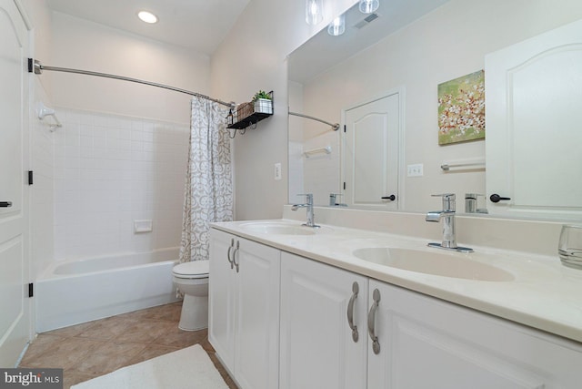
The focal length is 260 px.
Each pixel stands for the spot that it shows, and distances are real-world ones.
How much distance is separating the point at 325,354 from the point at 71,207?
281 cm

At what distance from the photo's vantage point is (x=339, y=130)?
1533 mm

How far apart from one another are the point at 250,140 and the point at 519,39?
1.92 metres

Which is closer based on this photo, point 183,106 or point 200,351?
point 200,351

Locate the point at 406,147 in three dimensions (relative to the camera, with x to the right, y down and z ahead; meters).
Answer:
(0.52, -0.21, 1.17)

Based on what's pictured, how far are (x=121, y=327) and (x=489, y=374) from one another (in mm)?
2321

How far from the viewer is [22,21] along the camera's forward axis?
1595mm

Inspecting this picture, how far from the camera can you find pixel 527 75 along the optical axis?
2.79 feet

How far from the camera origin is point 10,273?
140cm

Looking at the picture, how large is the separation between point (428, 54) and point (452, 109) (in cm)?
27

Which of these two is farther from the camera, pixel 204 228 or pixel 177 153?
pixel 177 153

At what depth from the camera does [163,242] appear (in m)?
2.97

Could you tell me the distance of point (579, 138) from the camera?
2.47 feet

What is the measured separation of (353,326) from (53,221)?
288cm

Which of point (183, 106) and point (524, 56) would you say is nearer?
point (524, 56)

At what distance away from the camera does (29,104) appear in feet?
5.53

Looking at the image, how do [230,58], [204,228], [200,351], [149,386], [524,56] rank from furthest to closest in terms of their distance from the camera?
[230,58] → [204,228] → [200,351] → [149,386] → [524,56]

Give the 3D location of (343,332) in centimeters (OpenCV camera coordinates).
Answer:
(14, 38, 71)

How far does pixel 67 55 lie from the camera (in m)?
2.49

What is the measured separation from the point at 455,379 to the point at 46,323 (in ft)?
8.37

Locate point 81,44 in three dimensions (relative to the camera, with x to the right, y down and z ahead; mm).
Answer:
(-2037, -1458, 2551)

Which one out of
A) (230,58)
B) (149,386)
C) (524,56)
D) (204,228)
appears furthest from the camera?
(230,58)

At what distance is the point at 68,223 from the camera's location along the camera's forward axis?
2482 mm
